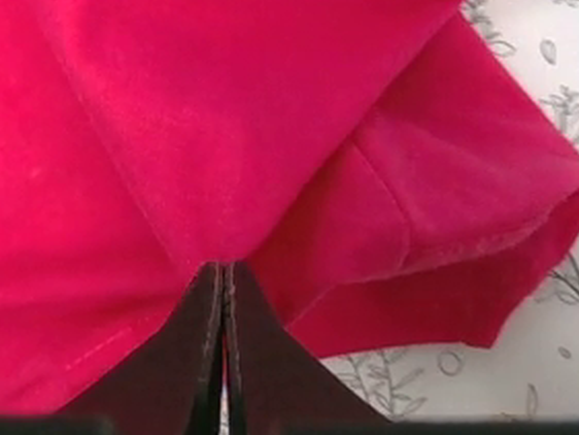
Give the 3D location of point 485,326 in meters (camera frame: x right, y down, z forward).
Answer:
(0.049, 0.027, 0.210)

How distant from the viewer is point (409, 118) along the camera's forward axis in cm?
19.8

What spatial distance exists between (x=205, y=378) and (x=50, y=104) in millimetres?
145

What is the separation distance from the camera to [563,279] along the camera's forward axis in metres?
0.21

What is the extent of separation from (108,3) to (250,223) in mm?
62

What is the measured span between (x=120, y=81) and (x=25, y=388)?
0.10 meters

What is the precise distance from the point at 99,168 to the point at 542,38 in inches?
4.68

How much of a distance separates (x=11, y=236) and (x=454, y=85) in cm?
12.6

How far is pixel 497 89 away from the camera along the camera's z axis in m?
0.20

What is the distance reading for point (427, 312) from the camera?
0.21 m

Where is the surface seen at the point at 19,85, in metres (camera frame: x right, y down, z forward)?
(-0.074, -0.036, 0.217)

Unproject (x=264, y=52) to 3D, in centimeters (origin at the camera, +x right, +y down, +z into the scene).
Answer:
(-0.6, -3.9, 19.2)

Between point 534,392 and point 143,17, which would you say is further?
point 534,392

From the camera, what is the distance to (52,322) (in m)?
0.23

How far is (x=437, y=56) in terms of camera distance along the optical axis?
198mm

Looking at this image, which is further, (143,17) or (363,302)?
(363,302)

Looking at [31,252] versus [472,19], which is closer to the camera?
[472,19]

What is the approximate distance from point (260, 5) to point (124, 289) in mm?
86

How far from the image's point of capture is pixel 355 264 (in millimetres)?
194

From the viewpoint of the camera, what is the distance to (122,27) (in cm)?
18.7

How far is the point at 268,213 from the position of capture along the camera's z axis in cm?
19.3
